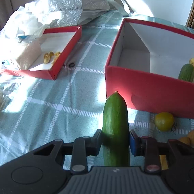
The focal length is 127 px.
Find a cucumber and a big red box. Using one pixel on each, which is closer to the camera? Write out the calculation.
Cucumber: pixel (115, 127), depth ≈ 13.4 cm
Big red box: pixel (171, 98), depth ≈ 18.0 cm
Depths: 13.4 < 18.0
Closer: cucumber
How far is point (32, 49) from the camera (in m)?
0.272
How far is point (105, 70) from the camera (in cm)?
16.0
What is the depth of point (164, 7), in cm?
52.7
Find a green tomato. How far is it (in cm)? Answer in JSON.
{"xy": [164, 121], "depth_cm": 19.6}
